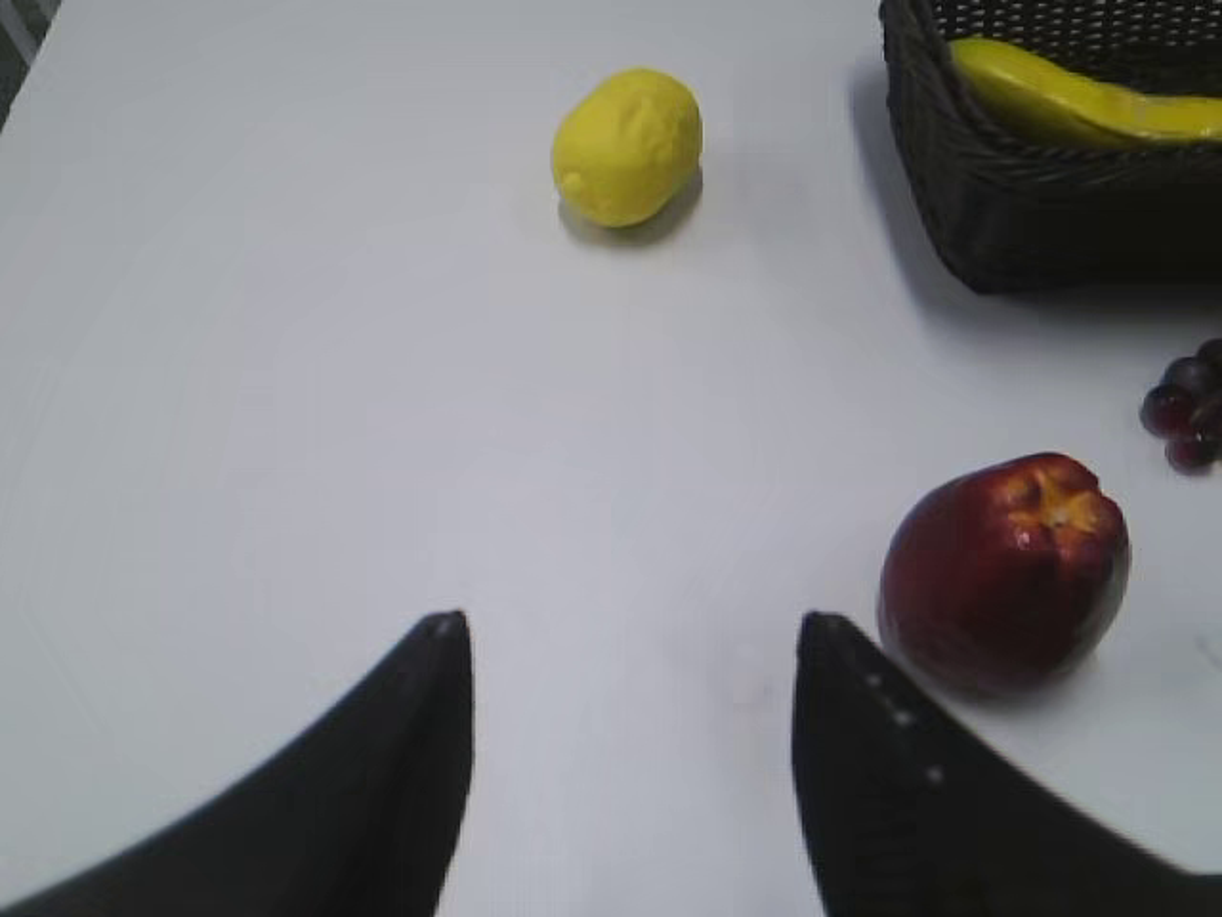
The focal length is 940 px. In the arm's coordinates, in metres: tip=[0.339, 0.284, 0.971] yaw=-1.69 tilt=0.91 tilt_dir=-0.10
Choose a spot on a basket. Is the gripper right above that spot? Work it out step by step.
Basket: at (1032, 201)
Going straight down, the gripper lands at: (638, 879)
Offset right in the image ~ 0.146 m
Offset up in the image ~ 0.220 m
Image right, in the arm's axes = (cos(yaw), sin(yaw)) = (cos(-1.69), sin(-1.69)) = (-0.119, -0.993)
Image up, in the arm's axes = (-sin(yaw), cos(yaw)) = (0.993, -0.119)
Move = offset right * image right + offset up * image up = 0.146 * (-0.119, -0.993) + 0.220 * (0.993, -0.119) = (0.201, -0.171) m
Target = tip + move = (0.339, 0.284) + (0.201, -0.171) = (0.540, 0.113) m
Distance to move = sqrt(0.201**2 + (-0.171)**2) = 0.264 m
Lined up (within 0.02 m)? 0.264 >= 0.02, so no
